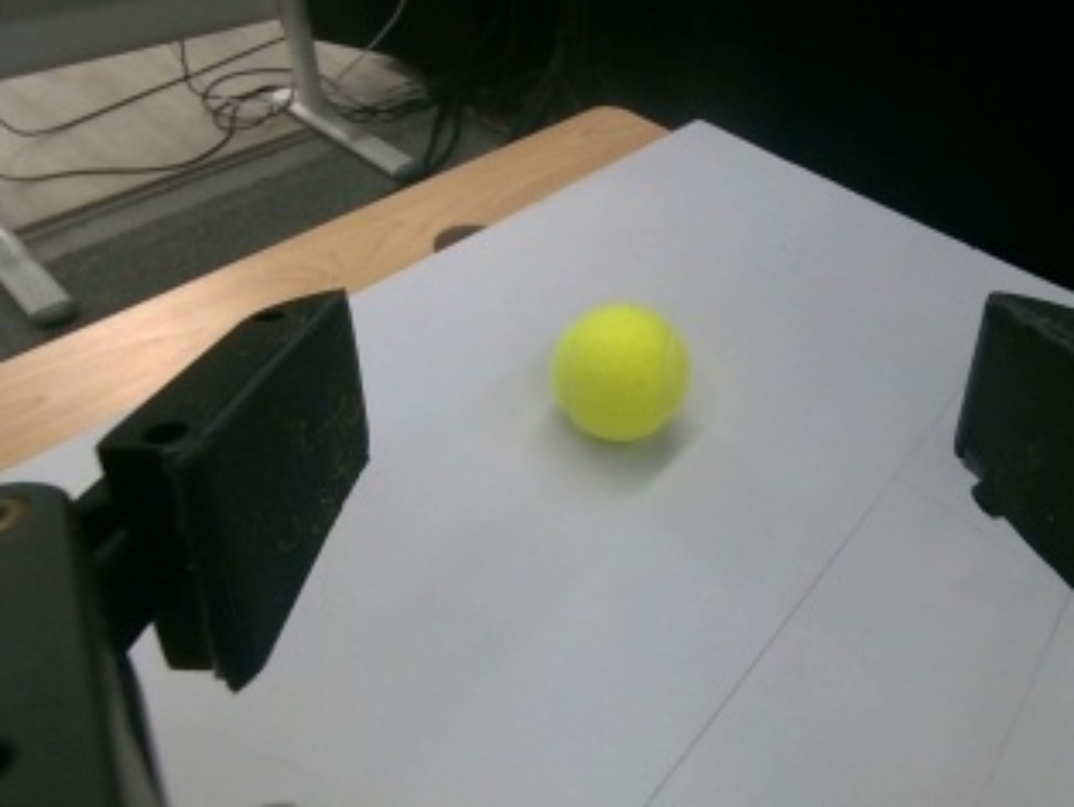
width of the ball at [620, 374]:
6.5 centimetres
the ball at [620, 374] z-depth:
33.6 centimetres
